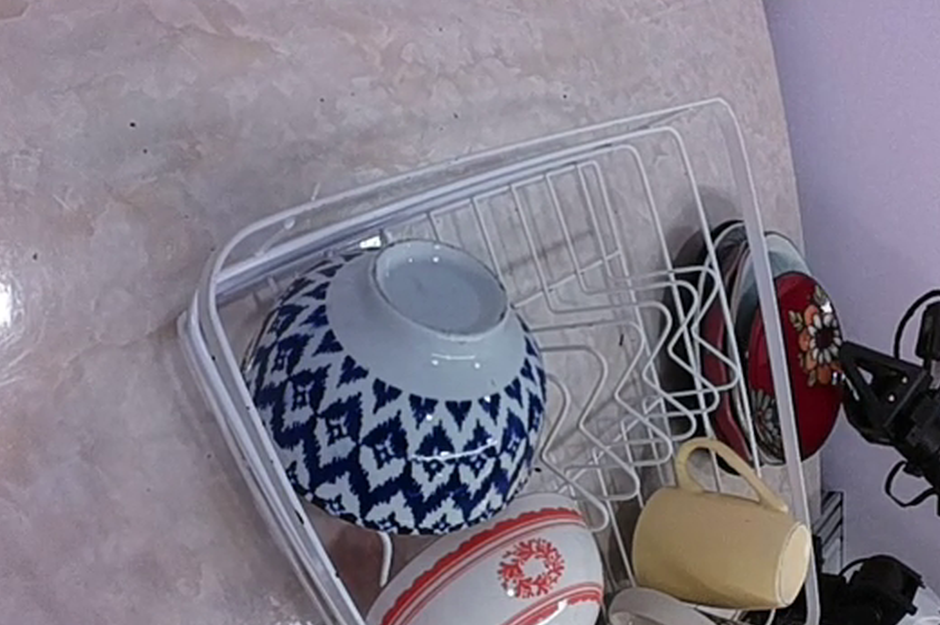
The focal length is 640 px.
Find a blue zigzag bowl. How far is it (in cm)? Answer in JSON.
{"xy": [394, 371], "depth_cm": 18.1}
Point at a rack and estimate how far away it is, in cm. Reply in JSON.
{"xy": [582, 217], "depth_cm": 41.5}
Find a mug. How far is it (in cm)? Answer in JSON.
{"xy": [711, 548], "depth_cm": 38.7}
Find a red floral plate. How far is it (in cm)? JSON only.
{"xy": [812, 331], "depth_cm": 52.6}
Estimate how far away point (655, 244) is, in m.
0.479
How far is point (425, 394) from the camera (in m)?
0.183
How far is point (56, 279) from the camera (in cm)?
18.7
